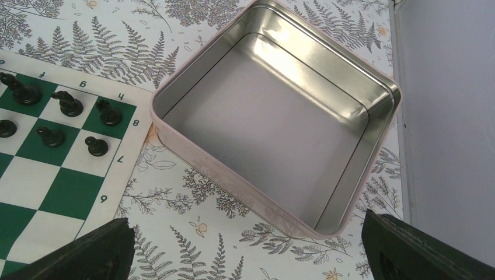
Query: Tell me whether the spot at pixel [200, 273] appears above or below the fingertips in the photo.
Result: Below.
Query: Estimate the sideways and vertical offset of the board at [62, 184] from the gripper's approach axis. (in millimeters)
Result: Left: 161mm, down: 50mm.
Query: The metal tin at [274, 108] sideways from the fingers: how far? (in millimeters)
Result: Right: 21mm.
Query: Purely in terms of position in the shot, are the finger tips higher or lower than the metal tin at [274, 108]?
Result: Lower.
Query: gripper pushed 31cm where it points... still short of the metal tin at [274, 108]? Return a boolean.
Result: False
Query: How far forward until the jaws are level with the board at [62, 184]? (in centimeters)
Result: 9.8cm.
